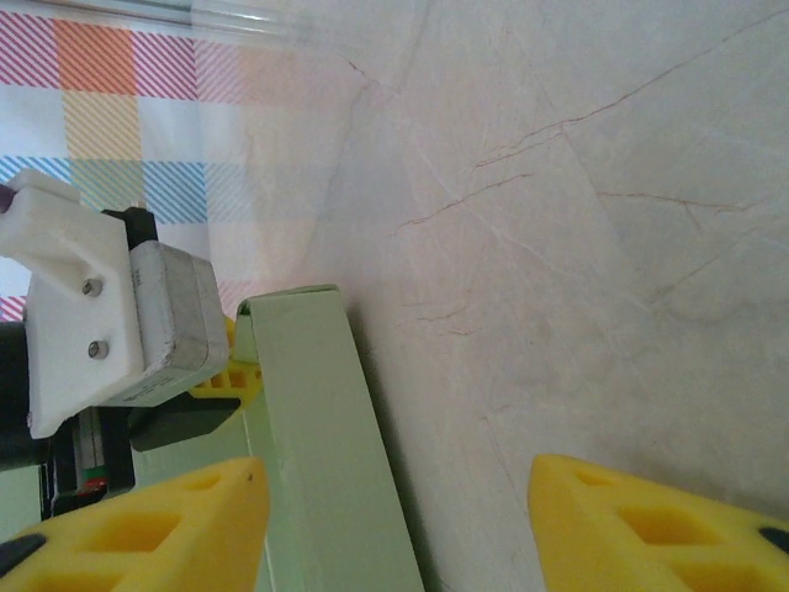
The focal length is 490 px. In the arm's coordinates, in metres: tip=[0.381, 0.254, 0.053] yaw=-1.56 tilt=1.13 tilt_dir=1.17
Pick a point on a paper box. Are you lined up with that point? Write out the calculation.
Paper box: at (314, 421)
Spot straight below the gripper: (550, 442)
Offset right in the image ≈ -0.092 m
Offset up in the image ≈ -0.018 m (as if seen from straight overhead; perspective puts the point's pixel above the landing spot)
Image right, in the arm's axes = (cos(yaw), sin(yaw)) = (cos(-1.56), sin(-1.56)) = (0.011, -1.000)
Image up, in the arm's axes = (-sin(yaw), cos(yaw)) = (1.000, 0.011)
Move = offset right · image right + offset up · image up = -0.092 · (0.011, -1.000) + (-0.018) · (1.000, 0.011) = (-0.019, 0.092) m
Target = tip + move = (0.381, 0.254) + (-0.019, 0.092) = (0.362, 0.346) m
Length of the move = √((-0.019)² + 0.092²) = 0.094 m
Lined up (within 0.02 m)? 0.094 ≥ 0.02, so no
